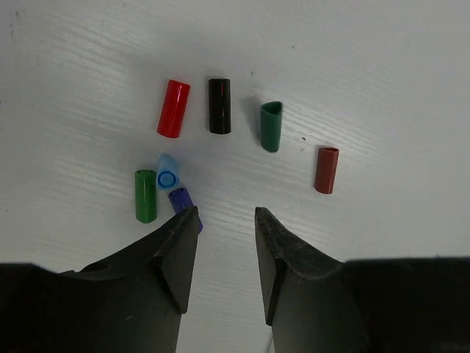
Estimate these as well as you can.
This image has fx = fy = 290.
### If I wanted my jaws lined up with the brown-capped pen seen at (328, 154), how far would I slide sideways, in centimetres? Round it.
right 7 cm

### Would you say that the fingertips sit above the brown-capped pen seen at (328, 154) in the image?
no

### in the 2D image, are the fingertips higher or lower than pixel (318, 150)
lower

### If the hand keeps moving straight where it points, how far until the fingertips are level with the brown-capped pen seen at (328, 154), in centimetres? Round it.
5 cm

